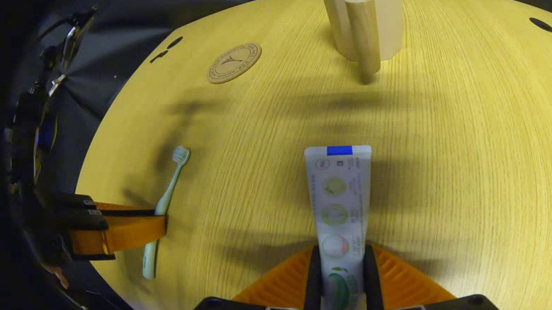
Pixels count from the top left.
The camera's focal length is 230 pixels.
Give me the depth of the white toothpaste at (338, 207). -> Maybe 11.3 cm.
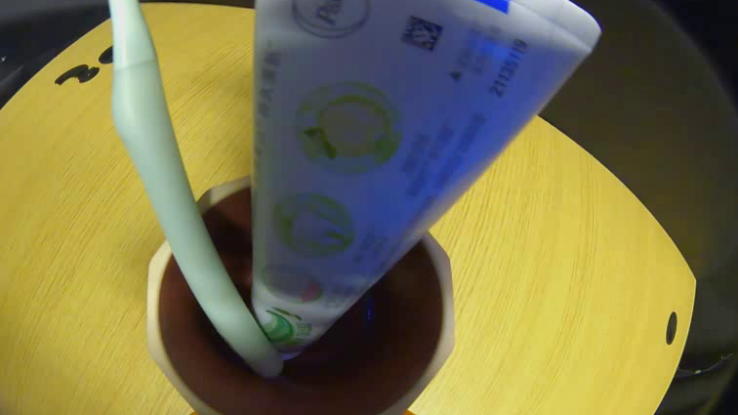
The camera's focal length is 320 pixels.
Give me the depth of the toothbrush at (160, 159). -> Maybe 5.4 cm.
